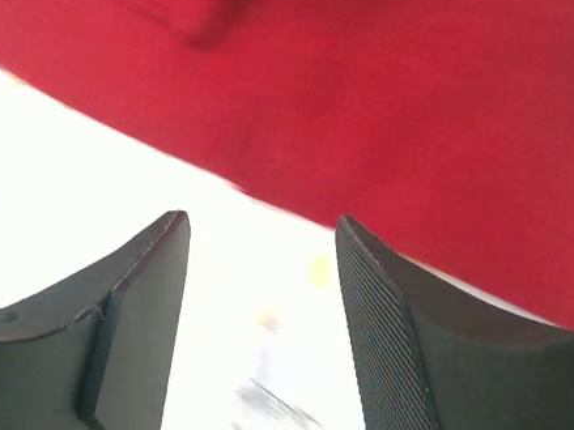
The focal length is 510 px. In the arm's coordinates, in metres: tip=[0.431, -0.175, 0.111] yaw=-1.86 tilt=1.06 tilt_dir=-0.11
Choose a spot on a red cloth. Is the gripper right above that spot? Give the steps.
Red cloth: pixel (425, 41)
Going straight down, the gripper lands at: (320, 231)
Gap right in the picture ≈ 0.050 m
Gap up in the picture ≈ 0.081 m
Picture right, in the arm's axes = (cos(yaw), sin(yaw)) = (cos(-1.86), sin(-1.86)) = (-0.285, -0.958)
Picture up, in the arm's axes = (-sin(yaw), cos(yaw)) = (0.958, -0.285)
Move = gap right · picture right + gap up · picture up = 0.050 · (-0.285, -0.958) + 0.081 · (0.958, -0.285) = (0.063, -0.071) m
Goal = tip + move = (0.431, -0.175) + (0.063, -0.071) = (0.494, -0.246) m
Distance to move = √(0.063² + (-0.071)²) = 0.095 m
Lined up (within 0.02 m)? 0.095 ≥ 0.02, so no
